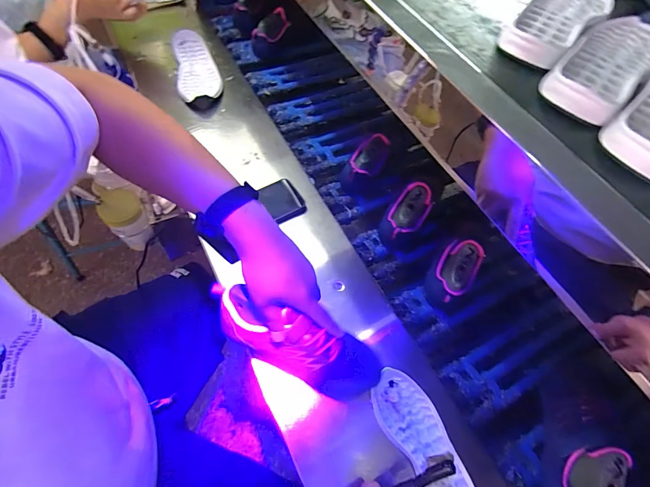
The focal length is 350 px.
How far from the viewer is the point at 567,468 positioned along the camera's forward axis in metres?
0.480

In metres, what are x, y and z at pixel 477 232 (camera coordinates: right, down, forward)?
(0.300, -0.022, 0.680)

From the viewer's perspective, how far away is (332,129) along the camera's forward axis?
882 mm

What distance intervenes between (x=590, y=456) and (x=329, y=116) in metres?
0.840

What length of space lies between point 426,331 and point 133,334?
0.572m

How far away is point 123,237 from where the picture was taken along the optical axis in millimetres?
729

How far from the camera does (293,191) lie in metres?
0.693

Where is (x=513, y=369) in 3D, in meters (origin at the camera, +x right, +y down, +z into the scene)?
(0.328, 0.219, 0.602)

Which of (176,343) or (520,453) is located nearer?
(520,453)

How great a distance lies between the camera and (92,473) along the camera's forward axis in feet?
1.112

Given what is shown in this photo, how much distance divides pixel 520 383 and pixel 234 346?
3.097 ft

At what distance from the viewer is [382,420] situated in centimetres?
49.3

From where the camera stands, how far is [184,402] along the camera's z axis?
665 millimetres

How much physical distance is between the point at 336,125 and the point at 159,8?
2.186 feet

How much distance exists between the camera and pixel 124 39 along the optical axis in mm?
953

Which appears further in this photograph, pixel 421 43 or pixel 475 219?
pixel 475 219

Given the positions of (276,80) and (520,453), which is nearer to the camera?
(520,453)

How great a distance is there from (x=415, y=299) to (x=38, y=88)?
1.936 feet

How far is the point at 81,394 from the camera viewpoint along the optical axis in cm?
35.3

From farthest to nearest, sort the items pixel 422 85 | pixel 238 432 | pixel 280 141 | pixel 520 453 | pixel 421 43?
1. pixel 238 432
2. pixel 422 85
3. pixel 280 141
4. pixel 520 453
5. pixel 421 43

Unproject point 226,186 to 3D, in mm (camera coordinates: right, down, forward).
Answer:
(-111, -65, 391)

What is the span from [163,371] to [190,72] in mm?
708

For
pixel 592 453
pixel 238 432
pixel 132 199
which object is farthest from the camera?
pixel 238 432
